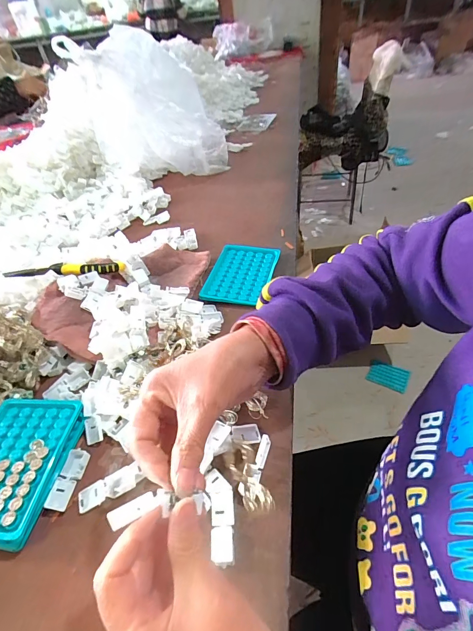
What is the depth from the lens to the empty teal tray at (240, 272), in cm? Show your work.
Edge pixels: (199, 299), (280, 250)
True size parallel to the image plane ≈ 14.5 cm
Apparent size = √((280 - 199)² + (299 - 250)²) = 95 px
Focal length ≈ 340 px
Depth = focal length · true size / apparent size = 340 · 14.5 / 95 = 51.9 cm
